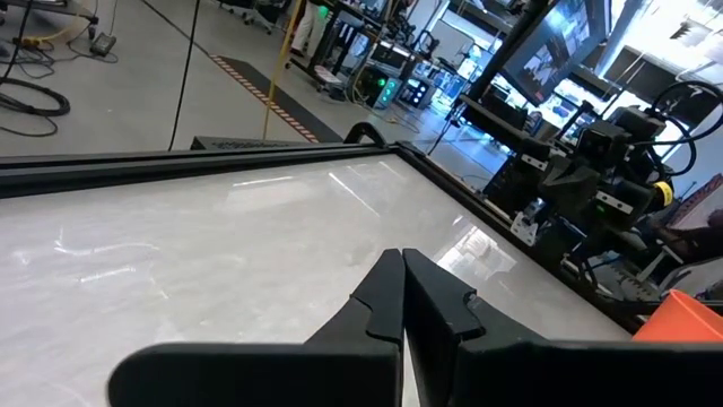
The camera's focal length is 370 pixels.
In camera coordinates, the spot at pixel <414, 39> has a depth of 4.40 meters.
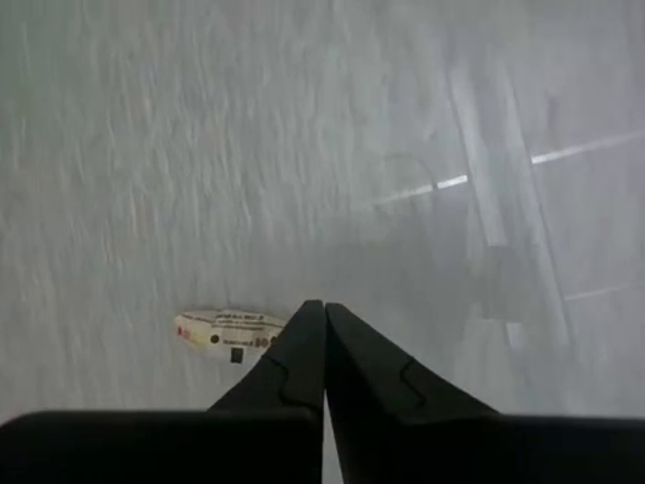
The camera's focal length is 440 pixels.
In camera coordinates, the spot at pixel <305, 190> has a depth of 0.23 meters.
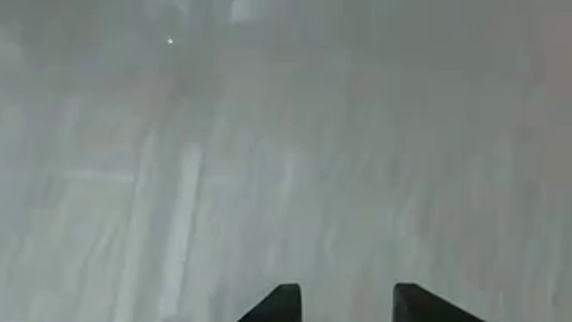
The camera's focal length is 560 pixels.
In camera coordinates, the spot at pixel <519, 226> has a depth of 0.33 meters.
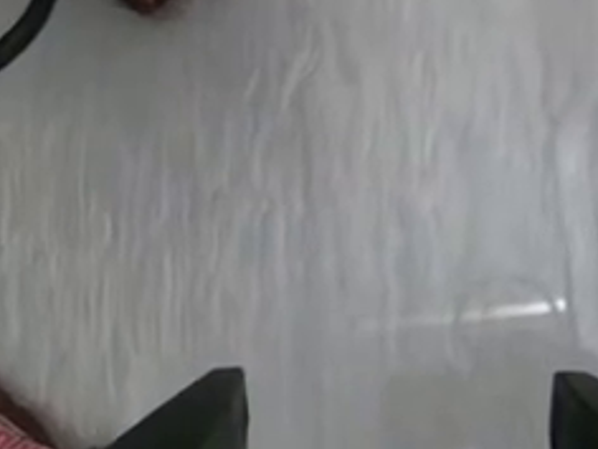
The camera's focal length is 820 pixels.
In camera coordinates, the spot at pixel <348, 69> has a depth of 0.34 meters.
